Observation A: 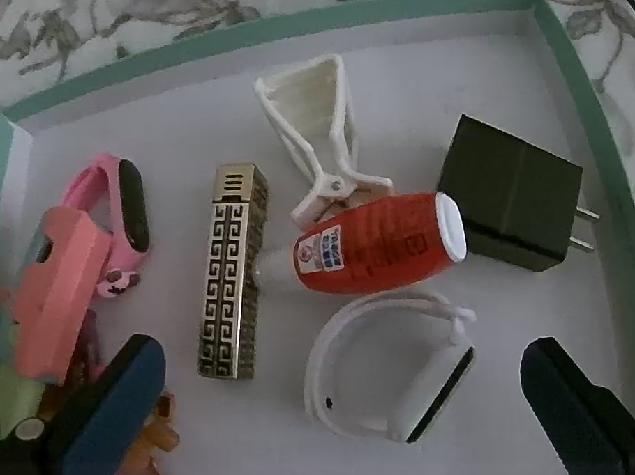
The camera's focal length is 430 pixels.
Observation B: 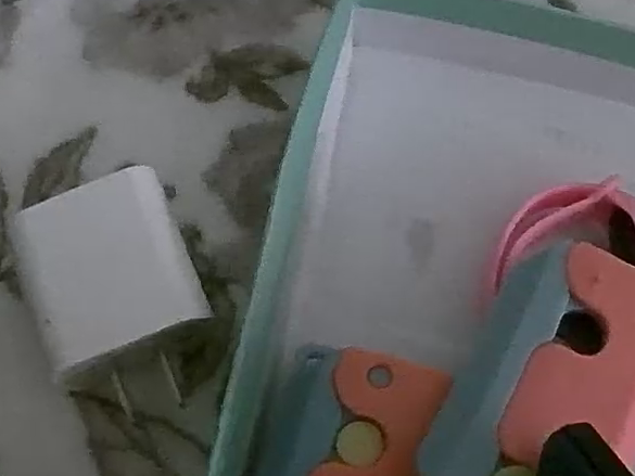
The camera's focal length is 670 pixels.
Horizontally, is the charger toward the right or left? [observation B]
left
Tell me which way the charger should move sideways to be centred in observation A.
left
